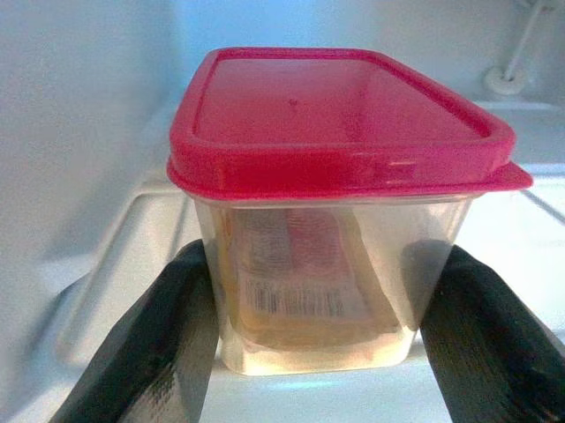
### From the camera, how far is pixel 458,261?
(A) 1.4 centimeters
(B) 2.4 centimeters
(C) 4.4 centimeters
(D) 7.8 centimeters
D

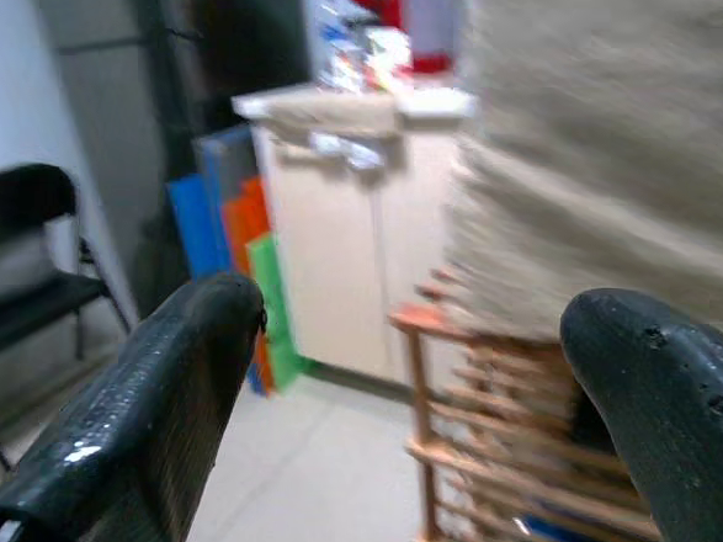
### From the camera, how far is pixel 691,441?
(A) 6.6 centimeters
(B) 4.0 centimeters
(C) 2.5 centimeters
A

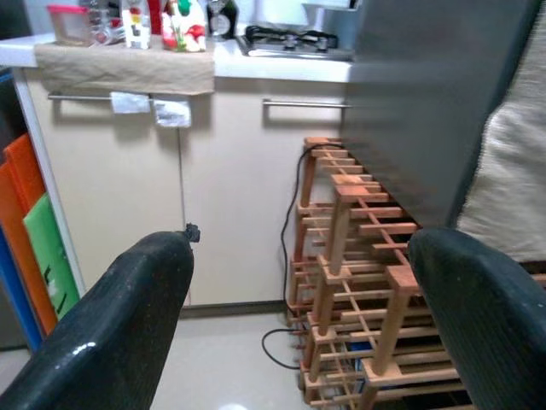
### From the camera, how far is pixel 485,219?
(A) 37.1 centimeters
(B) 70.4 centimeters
A

